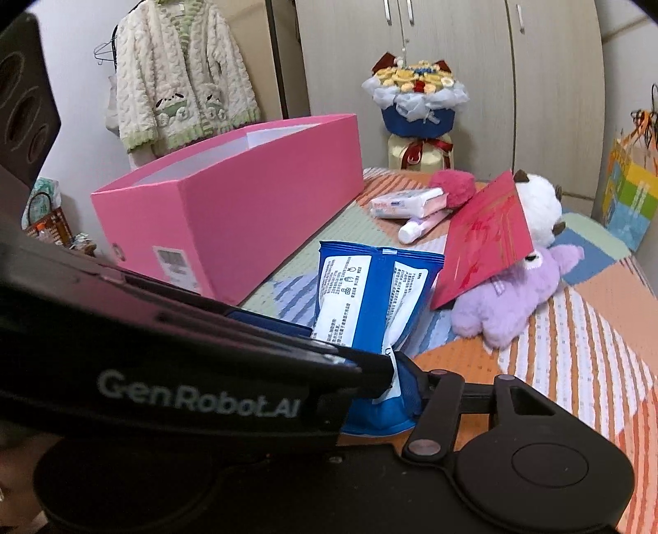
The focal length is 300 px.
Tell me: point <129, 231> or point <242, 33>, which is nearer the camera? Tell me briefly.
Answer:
point <129, 231>
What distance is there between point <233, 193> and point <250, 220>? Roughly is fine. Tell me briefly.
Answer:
0.03 metres or so.
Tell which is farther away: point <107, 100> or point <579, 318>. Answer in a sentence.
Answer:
Point <107, 100> is the more distant one.
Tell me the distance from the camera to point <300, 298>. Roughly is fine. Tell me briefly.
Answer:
Maybe 0.25 metres.
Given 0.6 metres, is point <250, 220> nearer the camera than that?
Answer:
yes
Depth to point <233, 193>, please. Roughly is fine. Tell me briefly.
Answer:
Around 0.21 metres.
